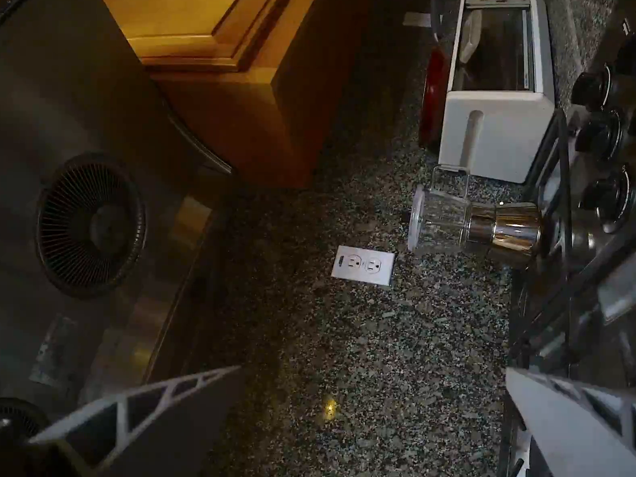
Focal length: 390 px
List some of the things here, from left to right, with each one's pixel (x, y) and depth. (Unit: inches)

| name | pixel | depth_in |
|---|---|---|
| white electrical outlet | [374, 267] | 29.6 |
| red plate | [433, 107] | 27.8 |
| clear glass blender | [438, 222] | 22.4 |

